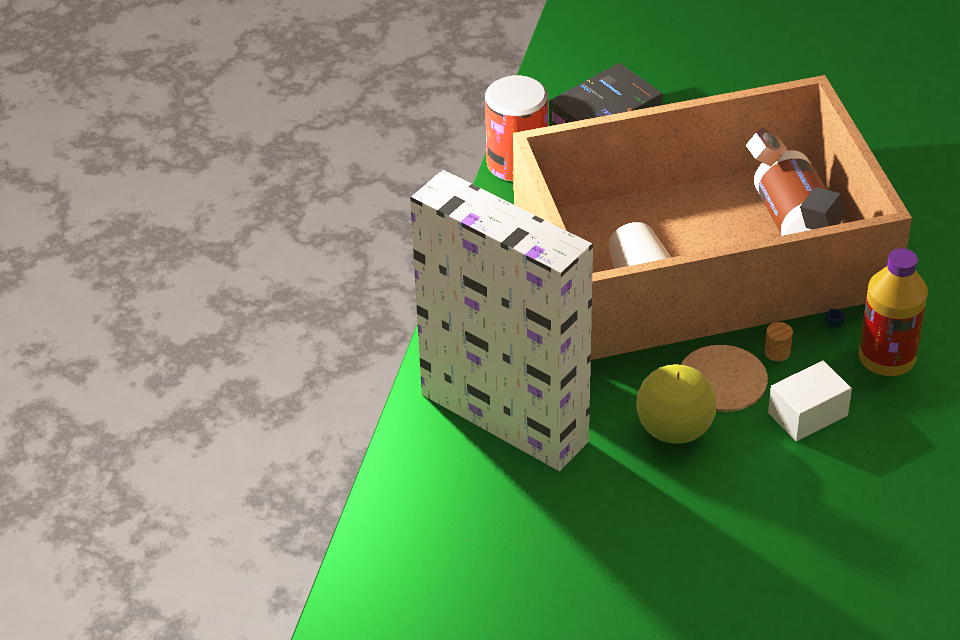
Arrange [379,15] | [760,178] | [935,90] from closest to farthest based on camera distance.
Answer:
[760,178], [935,90], [379,15]

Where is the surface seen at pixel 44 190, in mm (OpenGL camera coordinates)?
(-806, 240, -3993)

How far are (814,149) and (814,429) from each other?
0.437 metres

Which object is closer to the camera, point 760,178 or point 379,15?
point 760,178

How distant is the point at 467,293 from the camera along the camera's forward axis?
2.178 m

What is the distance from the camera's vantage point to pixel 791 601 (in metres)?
2.136

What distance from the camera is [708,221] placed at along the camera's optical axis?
2530 mm

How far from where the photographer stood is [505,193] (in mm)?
2577

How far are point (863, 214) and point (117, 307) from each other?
5.551 feet

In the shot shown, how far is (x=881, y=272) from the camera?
2.293m

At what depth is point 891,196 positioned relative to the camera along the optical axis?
237.9 centimetres

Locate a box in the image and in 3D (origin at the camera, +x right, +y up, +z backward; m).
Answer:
[503,317], at (0.024, 0.003, -2.163)

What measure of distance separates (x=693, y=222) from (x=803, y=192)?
0.141 metres

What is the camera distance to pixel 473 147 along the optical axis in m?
4.055

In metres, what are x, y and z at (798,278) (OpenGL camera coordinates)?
(0.351, 0.046, -2.373)

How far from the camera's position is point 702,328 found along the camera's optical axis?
238.9cm

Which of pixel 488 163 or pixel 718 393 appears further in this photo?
pixel 488 163

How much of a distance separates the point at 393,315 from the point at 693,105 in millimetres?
1326

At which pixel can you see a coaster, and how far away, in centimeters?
(730,375), 235.1 centimeters
